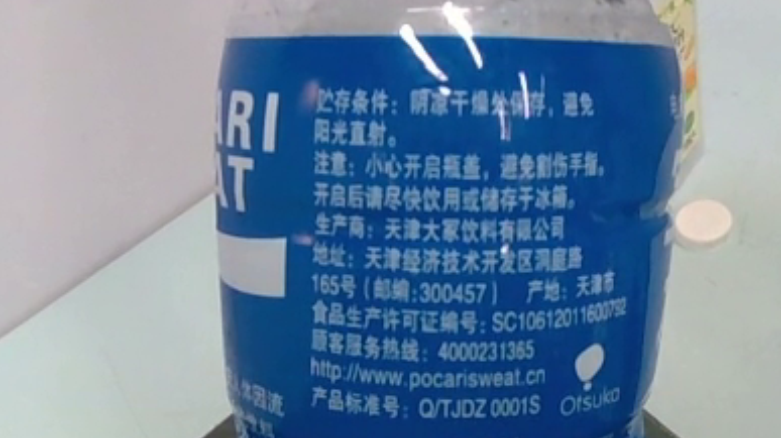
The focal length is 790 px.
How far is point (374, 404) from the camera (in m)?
0.084
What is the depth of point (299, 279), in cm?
8.3
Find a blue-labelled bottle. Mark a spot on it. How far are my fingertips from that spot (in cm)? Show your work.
Where the fingertips would meet: pixel (445, 394), depth ≈ 14.9 cm
Blue-labelled bottle: pixel (451, 97), depth ≈ 7.7 cm
Ahead = object depth − fingertip depth = 7.7 − 14.9 = -7.2 cm
Right of the fingertips ≈ 0.1 cm
Down from the fingertips ≈ -3.7 cm
Total distance = √(ahead² + right² + down²) = √((-7.2)² + 0.1² + (-3.7)²) = 8.1 cm
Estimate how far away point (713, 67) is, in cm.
65.6
